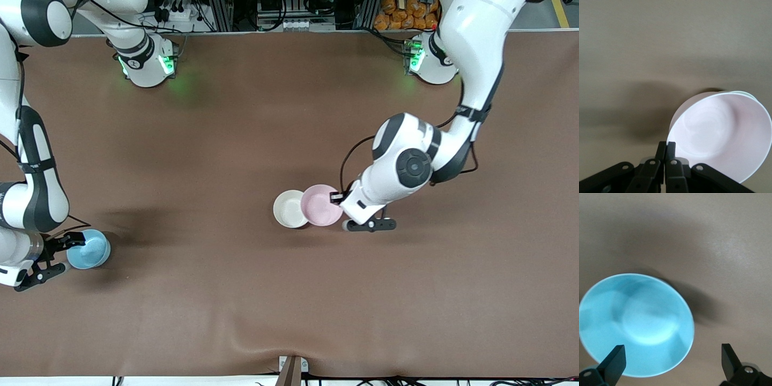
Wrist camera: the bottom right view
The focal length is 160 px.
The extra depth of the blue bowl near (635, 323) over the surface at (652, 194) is 4.0 centimeters.
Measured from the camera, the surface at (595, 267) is 20.5 centimeters away.
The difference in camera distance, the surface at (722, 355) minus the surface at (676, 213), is -3.9 centimeters.
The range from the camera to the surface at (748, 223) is 18.0 centimeters.
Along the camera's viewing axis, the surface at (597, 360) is 18.6 centimeters out.
